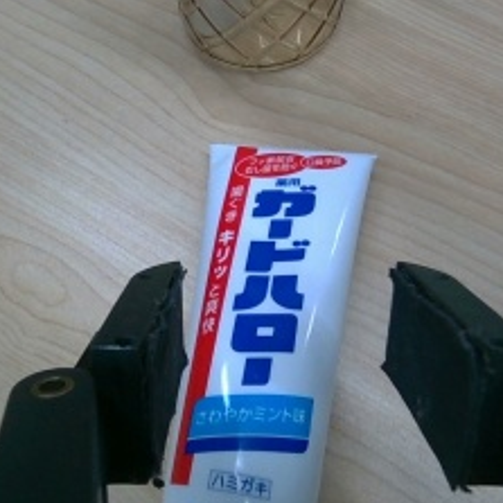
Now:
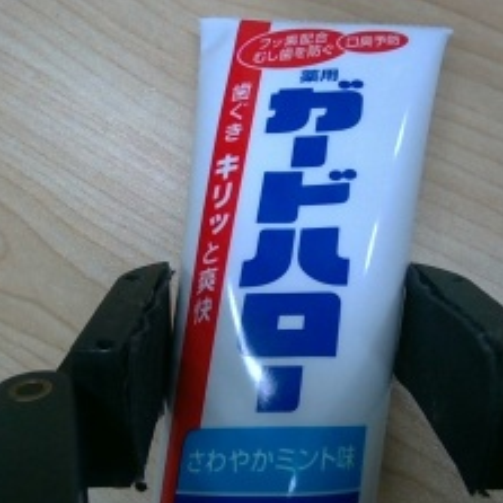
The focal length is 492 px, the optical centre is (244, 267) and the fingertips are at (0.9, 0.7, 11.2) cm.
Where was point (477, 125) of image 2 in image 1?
[398, 217]
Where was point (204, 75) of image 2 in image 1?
[212, 180]
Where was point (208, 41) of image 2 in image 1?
[216, 159]
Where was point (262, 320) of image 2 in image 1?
[247, 330]
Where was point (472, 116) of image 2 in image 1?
[395, 211]
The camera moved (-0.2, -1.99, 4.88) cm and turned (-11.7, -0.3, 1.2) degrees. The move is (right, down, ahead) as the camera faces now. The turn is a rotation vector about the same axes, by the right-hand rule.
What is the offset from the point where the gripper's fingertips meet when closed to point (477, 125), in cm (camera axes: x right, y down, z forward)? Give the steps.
Match in image 1: (398, 217)
Lens distortion: small
Corrected for the turn = (398, 217) rotated by (11.7, 0.3, -1.2) degrees = (405, 108)
Shift in x = 405 − 477 = -72 px
Pixels from centre = 405 − 244 = 161 px
Depth = (focal length × move right − pixels from centre × move ahead) ÷ shift = (492 × (-0.2) − 161 × 4.88) ÷ (-72) = (-98.4 − 785.68) ÷ (-72) = -884.08 ÷ (-72) = 12.3 cm
Right of the camera = (x − centre x) × depth ÷ focal length = (477 − 244) × 12.3 ÷ 492 = 5.8 cm
Down from the camera = (y − centre y) × depth ÷ focal length = (125 − 267) × 12.3 ÷ 492 = -3.6 cm
From the fingertips = (right, down, depth) − fingertips = (5.8, -3.6, 12.3) − (0.9, 0.7, 11.2) = (4.9, -4.3, 1.1) cm
Between the fingers? no
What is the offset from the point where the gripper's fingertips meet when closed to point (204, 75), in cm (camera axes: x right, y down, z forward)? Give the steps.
Match in image 1: (212, 180)
Lens distortion: small
Corrected for the turn = (212, 180) rotated by (11.7, 0.3, -1.2) degrees = (210, 72)
Shift in x = 210 − 204 = 6 px, too small to triangulate
Depth by eye ≈ 10.2 cm
Right of the camera = (x − centre x) × depth ÷ focal length = (204 − 244) × 10.2 ÷ 492 = -0.8 cm
Down from the camera = (y − centre y) × depth ÷ focal length = (75 − 267) × 10.2 ÷ 492 = -4.0 cm
From the fingertips = (right, down, depth) − fingertips = (-0.8, -4.0, 10.2) − (0.9, 0.7, 11.2) = (-1.7, -4.7, -1.0) cm
Between the fingers? no
